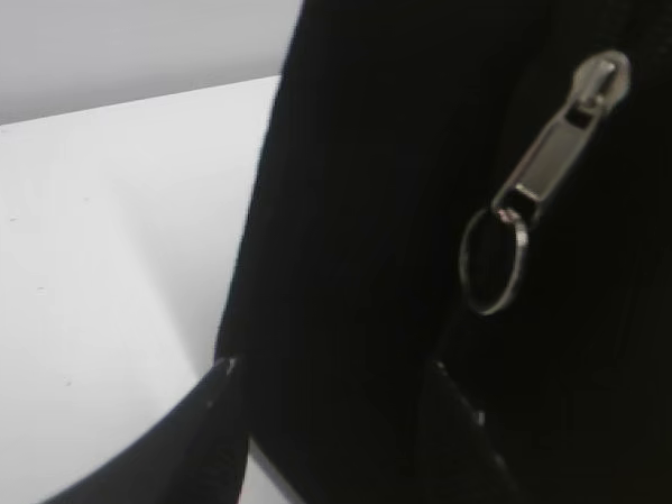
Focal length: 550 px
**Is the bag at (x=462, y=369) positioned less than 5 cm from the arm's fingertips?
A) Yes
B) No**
A

